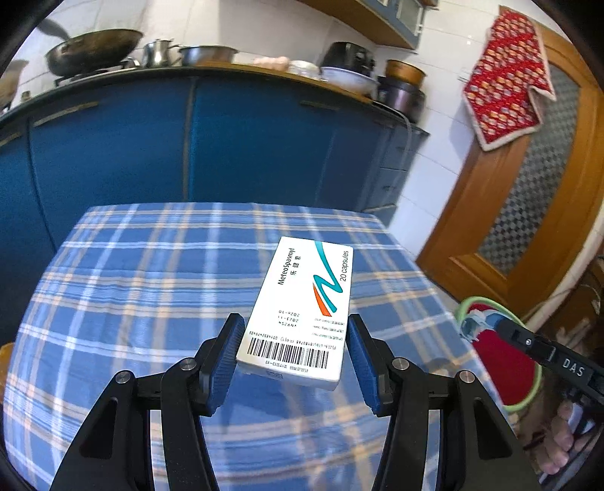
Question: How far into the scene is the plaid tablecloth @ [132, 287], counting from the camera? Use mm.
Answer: 209 millimetres.

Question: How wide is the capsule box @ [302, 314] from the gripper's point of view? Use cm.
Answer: 4.8 centimetres.

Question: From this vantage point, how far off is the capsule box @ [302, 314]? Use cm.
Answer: 11.5 centimetres.

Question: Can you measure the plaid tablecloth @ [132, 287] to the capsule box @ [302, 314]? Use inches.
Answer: 8.1 inches.

